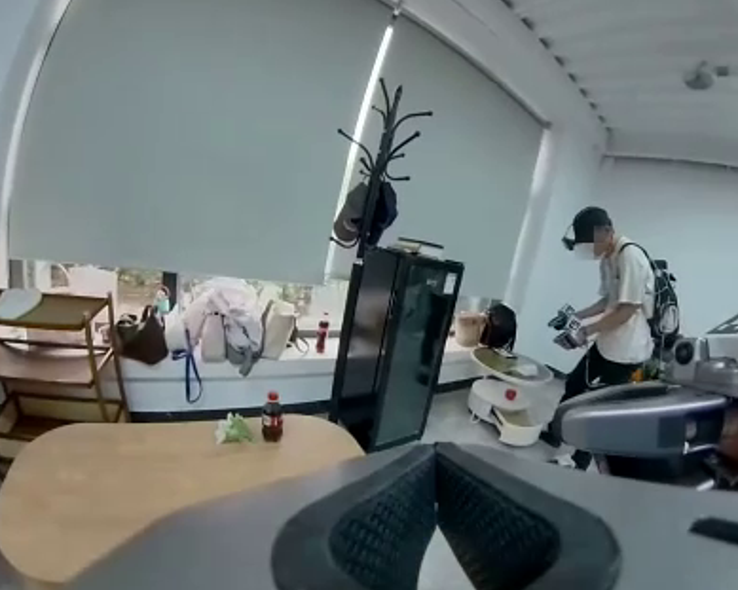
distance camera the spot at 446,365
I need it in m. Reply in plain English. -> 2.1 m.
Of the two, the spot at 596,137 and the bottle at 272,418, which one is farther back? Reply in plain English. Write "n/a" for anything that's not in the picture. -> Farther: the spot at 596,137
